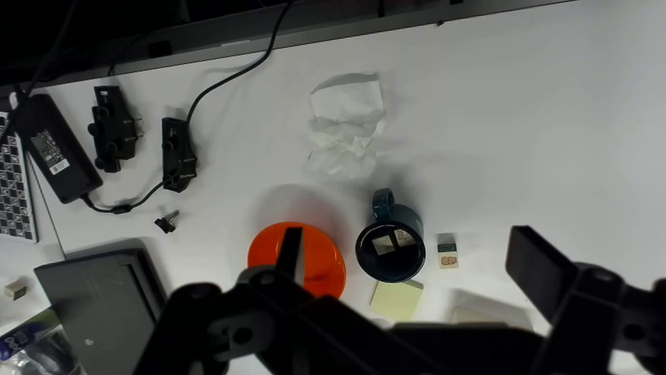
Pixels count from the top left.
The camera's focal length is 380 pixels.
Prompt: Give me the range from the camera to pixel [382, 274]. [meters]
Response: 0.580 m.

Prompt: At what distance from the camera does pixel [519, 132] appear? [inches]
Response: I'd say 21.5 in.

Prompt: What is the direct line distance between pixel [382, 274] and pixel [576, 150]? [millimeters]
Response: 327 mm

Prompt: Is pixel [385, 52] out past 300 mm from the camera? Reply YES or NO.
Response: YES

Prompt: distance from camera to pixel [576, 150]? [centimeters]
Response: 53.7 cm or so.

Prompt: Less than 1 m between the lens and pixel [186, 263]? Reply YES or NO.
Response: YES

